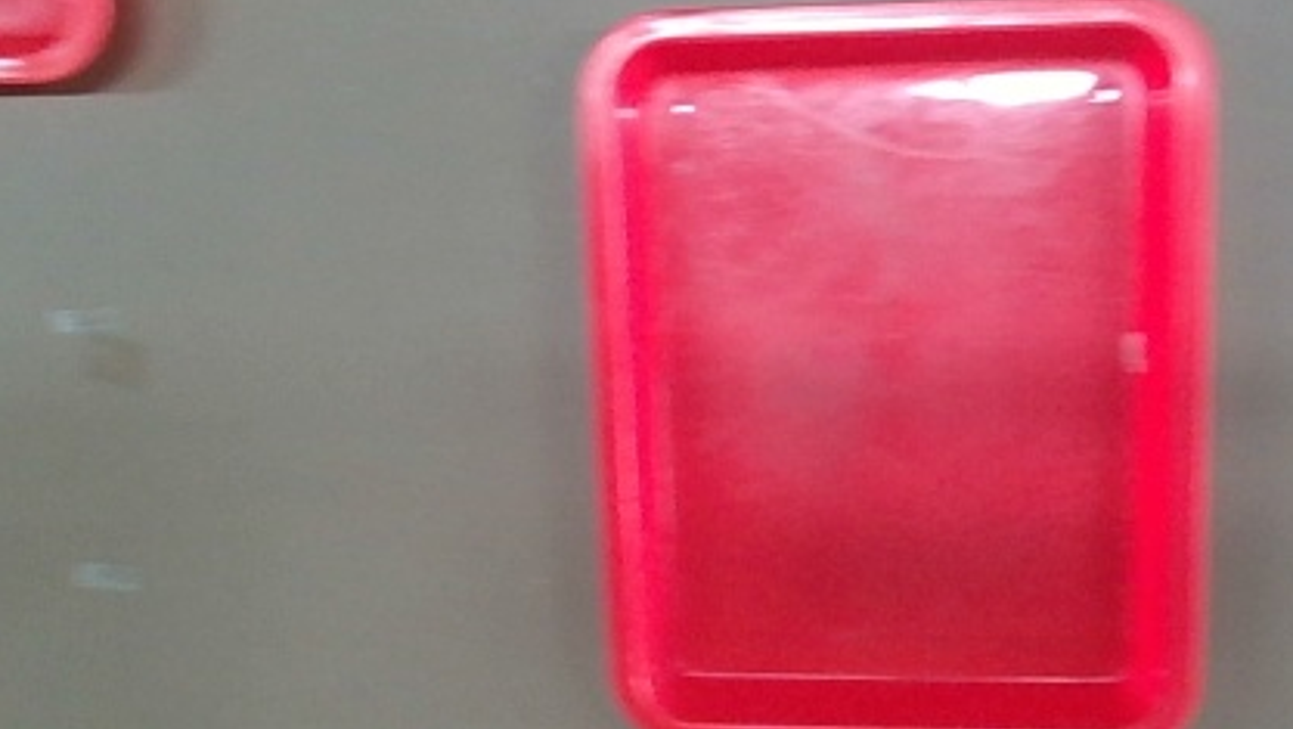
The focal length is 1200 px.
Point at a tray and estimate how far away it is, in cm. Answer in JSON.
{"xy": [900, 240], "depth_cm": 53.7}
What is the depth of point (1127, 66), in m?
0.51
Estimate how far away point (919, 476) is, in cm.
55.1
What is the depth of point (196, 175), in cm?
57.0
